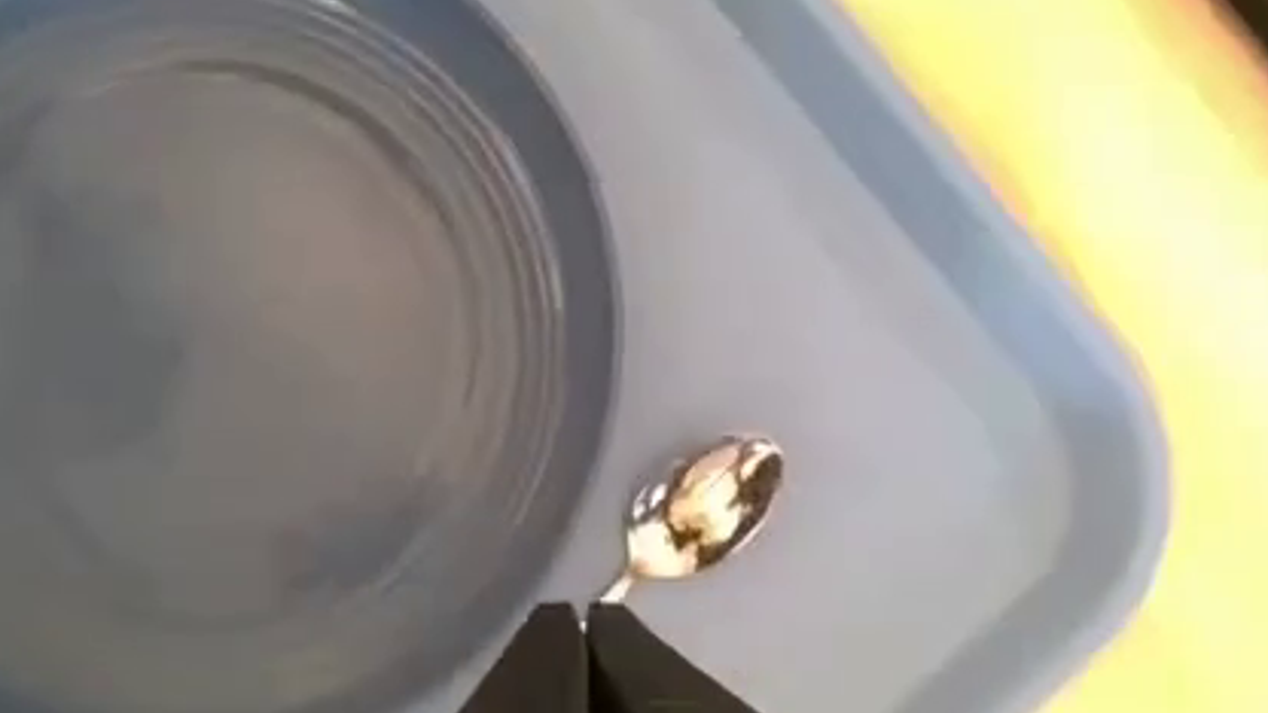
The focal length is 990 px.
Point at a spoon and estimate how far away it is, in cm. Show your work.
Location: (696, 516)
Edges: (662, 483), (714, 562)
Size in pixels = sqrt((714 - 662)**2 + (562 - 483)**2) = 95 px
Actual size ~ 2.9 cm
Depth = focal length * actual size / size in pixels = 990 * 2.9 / 95 = 30.2 cm
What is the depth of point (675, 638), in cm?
30.4
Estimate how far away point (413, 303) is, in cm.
29.9
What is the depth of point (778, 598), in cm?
30.5
